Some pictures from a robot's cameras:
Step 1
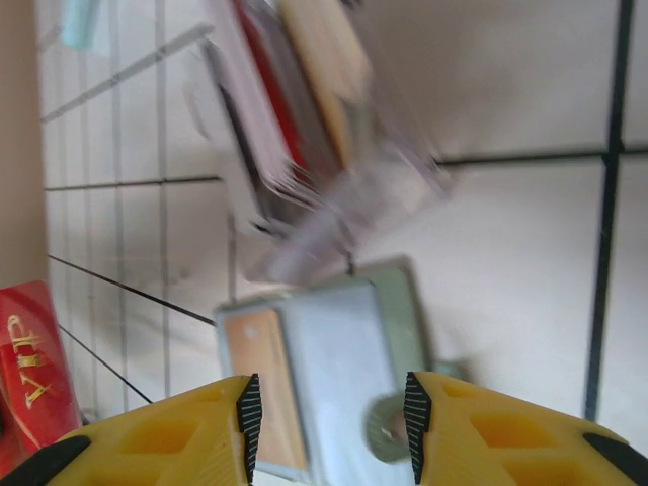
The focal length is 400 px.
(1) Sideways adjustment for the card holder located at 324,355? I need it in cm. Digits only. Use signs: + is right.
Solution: -0.2
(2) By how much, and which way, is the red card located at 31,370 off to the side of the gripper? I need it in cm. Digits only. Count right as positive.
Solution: -9.5
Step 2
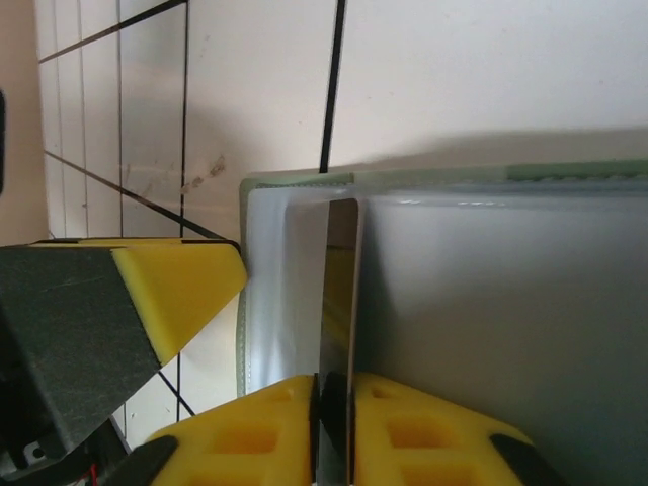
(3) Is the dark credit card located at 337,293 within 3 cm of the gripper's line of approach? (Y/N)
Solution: Y
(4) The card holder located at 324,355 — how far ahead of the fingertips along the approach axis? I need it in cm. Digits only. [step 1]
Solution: 9.1
